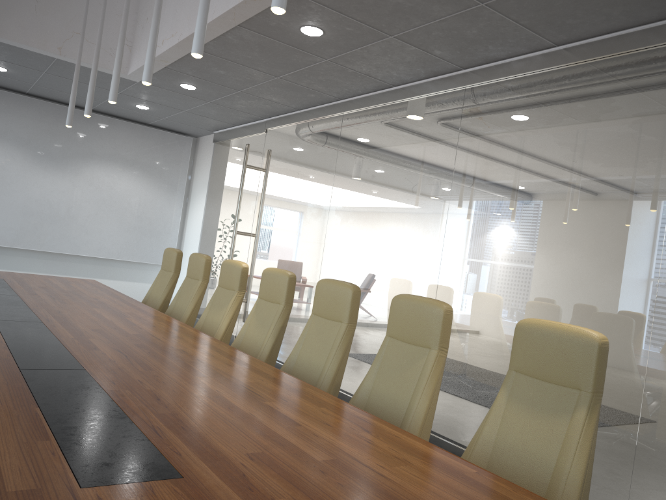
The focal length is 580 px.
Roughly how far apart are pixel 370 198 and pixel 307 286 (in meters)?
1.51

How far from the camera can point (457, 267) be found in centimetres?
530

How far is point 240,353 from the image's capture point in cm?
349

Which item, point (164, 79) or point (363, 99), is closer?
point (363, 99)

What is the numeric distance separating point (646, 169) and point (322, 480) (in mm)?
3429

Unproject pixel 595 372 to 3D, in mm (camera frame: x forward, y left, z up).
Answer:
(2365, -1076, -500)

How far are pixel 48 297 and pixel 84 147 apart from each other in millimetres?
5995

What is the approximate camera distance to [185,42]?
19.1 feet

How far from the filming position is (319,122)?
7572 millimetres

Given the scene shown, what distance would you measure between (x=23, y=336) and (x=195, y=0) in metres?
3.83

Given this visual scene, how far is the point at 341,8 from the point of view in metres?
4.54

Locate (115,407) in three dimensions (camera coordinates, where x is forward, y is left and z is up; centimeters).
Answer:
(208, 78, -57)

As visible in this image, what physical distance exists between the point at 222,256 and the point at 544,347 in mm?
7506

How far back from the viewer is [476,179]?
5.25 metres

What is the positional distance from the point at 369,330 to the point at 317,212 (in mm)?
1860

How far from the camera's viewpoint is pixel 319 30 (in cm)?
502

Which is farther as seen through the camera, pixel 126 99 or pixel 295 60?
pixel 126 99

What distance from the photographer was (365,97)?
6.77 metres

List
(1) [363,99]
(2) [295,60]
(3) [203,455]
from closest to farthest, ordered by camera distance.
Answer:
(3) [203,455], (2) [295,60], (1) [363,99]

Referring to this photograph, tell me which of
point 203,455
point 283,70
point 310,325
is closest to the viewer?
point 203,455

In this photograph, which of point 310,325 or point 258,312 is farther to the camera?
point 258,312

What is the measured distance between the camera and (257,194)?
8.75 metres

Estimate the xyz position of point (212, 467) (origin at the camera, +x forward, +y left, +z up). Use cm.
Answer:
(166, 35, -62)
